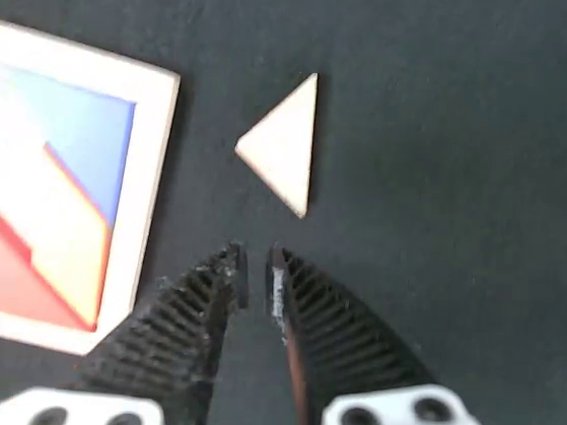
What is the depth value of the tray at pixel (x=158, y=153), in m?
About 0.159 m.
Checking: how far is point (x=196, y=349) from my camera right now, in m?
About 0.092 m.
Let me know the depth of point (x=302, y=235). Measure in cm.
About 17.4 cm.
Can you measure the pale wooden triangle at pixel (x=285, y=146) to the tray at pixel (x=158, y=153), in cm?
About 4.4 cm.
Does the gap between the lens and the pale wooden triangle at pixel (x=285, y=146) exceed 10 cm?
Yes.
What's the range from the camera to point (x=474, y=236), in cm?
About 17.5 cm.
